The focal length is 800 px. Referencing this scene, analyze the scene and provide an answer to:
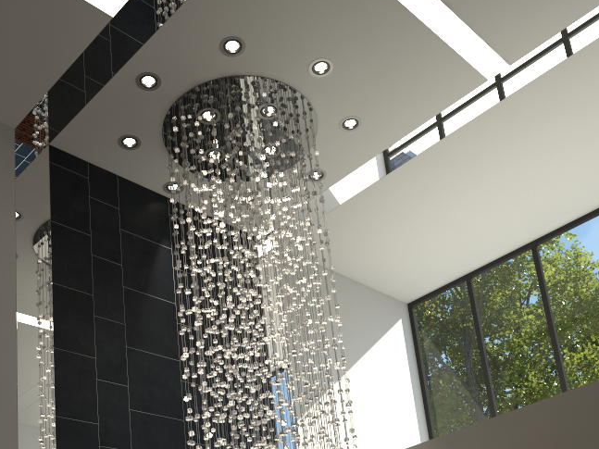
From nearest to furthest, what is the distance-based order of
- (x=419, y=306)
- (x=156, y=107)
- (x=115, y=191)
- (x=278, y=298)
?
1. (x=278, y=298)
2. (x=156, y=107)
3. (x=115, y=191)
4. (x=419, y=306)

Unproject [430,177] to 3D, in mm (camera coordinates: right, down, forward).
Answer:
(1248, -425, 8081)

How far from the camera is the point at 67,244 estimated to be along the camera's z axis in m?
6.72

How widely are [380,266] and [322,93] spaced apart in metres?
2.91

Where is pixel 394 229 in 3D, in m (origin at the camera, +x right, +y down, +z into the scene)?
(1.01, 0.05, 8.77)

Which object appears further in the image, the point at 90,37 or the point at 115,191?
the point at 115,191

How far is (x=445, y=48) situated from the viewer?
6734 millimetres

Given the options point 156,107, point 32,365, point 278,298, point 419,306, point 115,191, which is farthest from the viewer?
point 419,306

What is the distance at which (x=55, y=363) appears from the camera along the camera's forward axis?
19.8 ft

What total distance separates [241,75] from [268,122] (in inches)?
20.9

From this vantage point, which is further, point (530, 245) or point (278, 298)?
point (530, 245)

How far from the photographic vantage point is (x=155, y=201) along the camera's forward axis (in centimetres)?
773

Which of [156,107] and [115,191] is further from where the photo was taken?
[115,191]

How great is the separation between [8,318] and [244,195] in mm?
1972

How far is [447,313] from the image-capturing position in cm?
979

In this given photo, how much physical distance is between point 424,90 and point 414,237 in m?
2.22

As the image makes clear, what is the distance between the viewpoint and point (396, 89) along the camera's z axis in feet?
23.1

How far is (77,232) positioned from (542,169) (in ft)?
14.5

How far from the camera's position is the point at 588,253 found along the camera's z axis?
8.77m

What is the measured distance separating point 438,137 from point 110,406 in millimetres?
3732

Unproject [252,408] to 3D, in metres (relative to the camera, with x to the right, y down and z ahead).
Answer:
(-0.35, 1.31, 5.78)

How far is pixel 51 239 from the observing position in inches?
261

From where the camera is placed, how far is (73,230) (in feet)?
22.5
